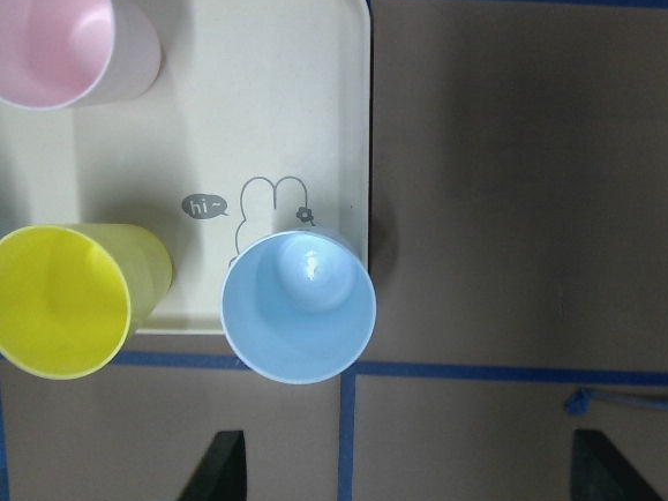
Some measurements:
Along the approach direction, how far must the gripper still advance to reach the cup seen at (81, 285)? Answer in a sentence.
The along-axis distance from the fingertips to the cup seen at (81, 285) works out to 0.155 metres.
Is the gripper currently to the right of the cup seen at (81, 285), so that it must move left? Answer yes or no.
yes
